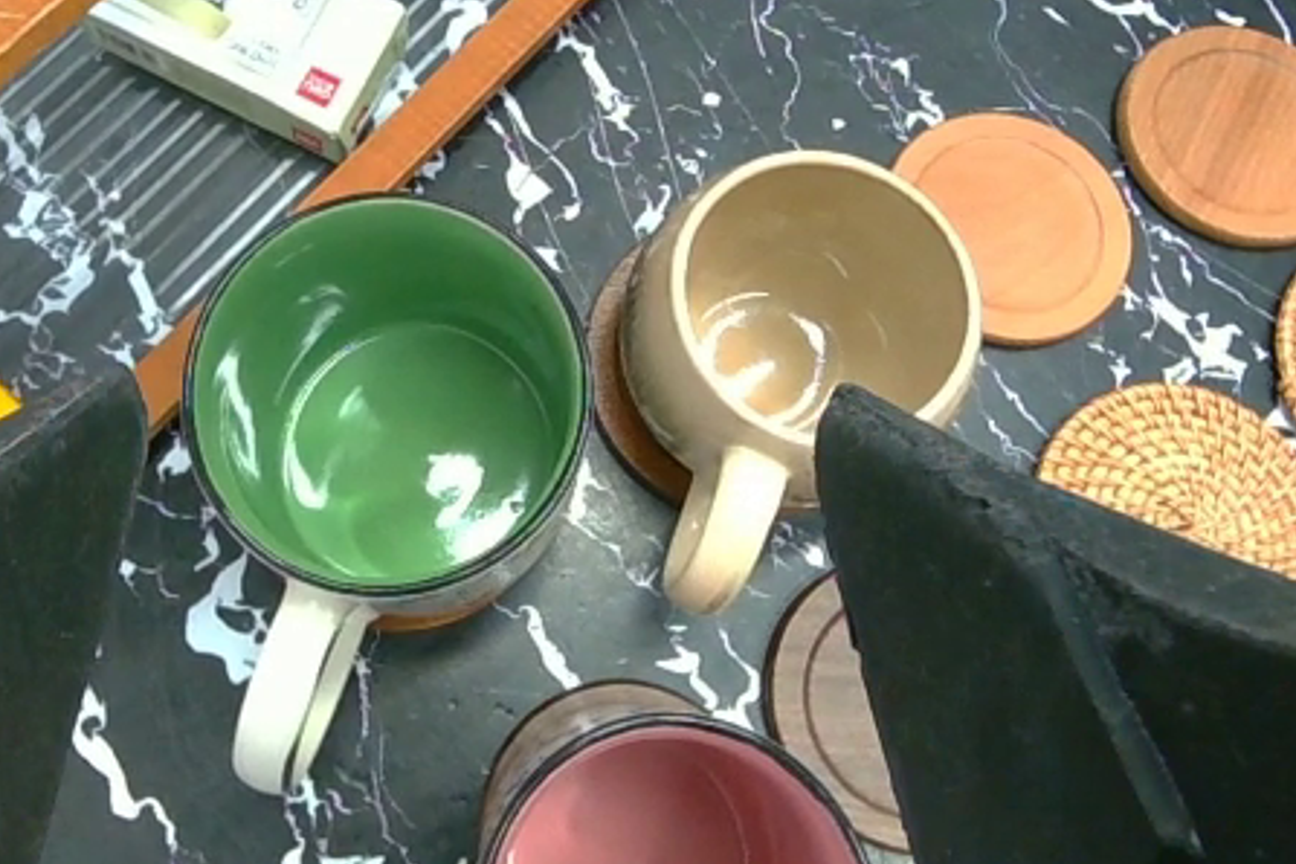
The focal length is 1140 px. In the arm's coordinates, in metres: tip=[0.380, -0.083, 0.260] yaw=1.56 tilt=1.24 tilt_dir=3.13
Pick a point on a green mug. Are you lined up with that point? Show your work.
Green mug: pixel (387, 372)
Where the gripper would land if lowered straight down: (479, 542)
Error right in the image ≈ -0.032 m
Error up in the image ≈ 0.068 m
Image right, in the arm's axes = (cos(yaw), sin(yaw)) = (cos(1.56), sin(1.56)) = (0.011, 1.000)
Image up, in the arm's axes = (-sin(yaw), cos(yaw)) = (-1.000, 0.011)
Move = error right × image right + error up × image up = -0.032 × (0.011, 1.000) + 0.068 × (-1.000, 0.011) = (-0.068, -0.031) m
Goal = tip + move = (0.380, -0.083) + (-0.068, -0.031) = (0.312, -0.114) m
Length of the move = √((-0.068)² + (-0.031)²) = 0.075 m
Lined up (within 0.02 m)? 0.075 ≥ 0.02, so no
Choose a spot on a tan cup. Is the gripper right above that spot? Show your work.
Tan cup: pixel (807, 273)
Where the gripper would land if lowered straight down: (479, 542)
Error right in the image ≈ 0.108 m
Error up in the image ≈ 0.099 m
Image right, in the arm's axes = (cos(yaw), sin(yaw)) = (cos(1.56), sin(1.56)) = (0.011, 1.000)
Image up, in the arm's axes = (-sin(yaw), cos(yaw)) = (-1.000, 0.011)
Move = error right × image right + error up × image up = 0.108 × (0.011, 1.000) + 0.099 × (-1.000, 0.011) = (-0.098, 0.109) m
Goal = tip + move = (0.380, -0.083) + (-0.098, 0.109) = (0.282, 0.026) m
Length of the move = √((-0.098)² + 0.109²) = 0.147 m
Lined up (within 0.02 m)? 0.147 ≥ 0.02, so no
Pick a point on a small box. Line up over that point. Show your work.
Small box: pixel (227, 13)
Where the gripper would land if lowered straight down: (479, 542)
Error right in the image ≈ -0.092 m
Error up in the image ≈ 0.194 m
Image right, in the arm's axes = (cos(yaw), sin(yaw)) = (cos(1.56), sin(1.56)) = (0.011, 1.000)
Image up, in the arm's axes = (-sin(yaw), cos(yaw)) = (-1.000, 0.011)
Move = error right × image right + error up × image up = -0.092 × (0.011, 1.000) + 0.194 × (-1.000, 0.011) = (-0.195, -0.090) m
Goal = tip + move = (0.380, -0.083) + (-0.195, -0.090) = (0.185, -0.173) m
Length of the move = √((-0.195)² + (-0.090)²) = 0.215 m
Lined up before moving (within 0.02 m)? 0.215 ≥ 0.02, so no
